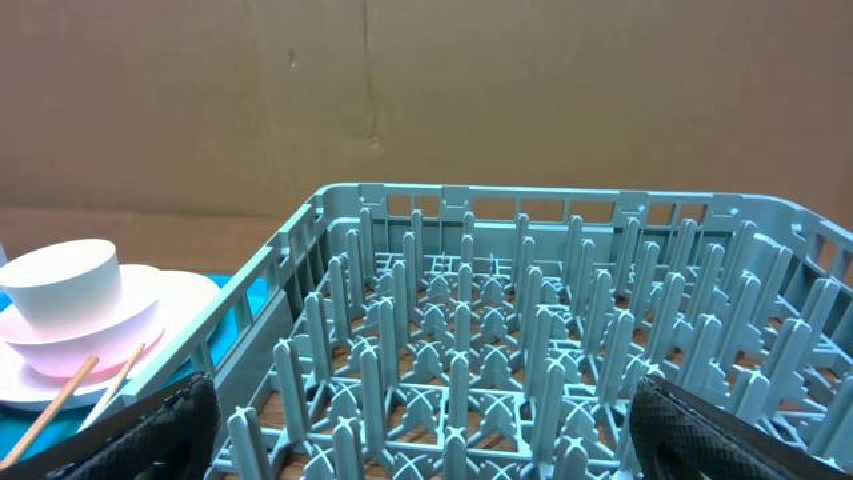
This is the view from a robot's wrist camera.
**Give the horizontal direction the pink plate located at (31, 388) has to move in to be centred in the image.**
right

**Is the bowl located at (60, 280) too far for the gripper's fingertips, given they can travel 460 mm at most? Return a boolean.**
false

**Is advancing the gripper 69 mm enough to take its fingertips past the pink plate located at (31, 388)? Return a boolean.**
false

**Ignoring left and right, is the bowl located at (60, 280) up or down from the pink plate located at (31, 388) in the picture?**
up

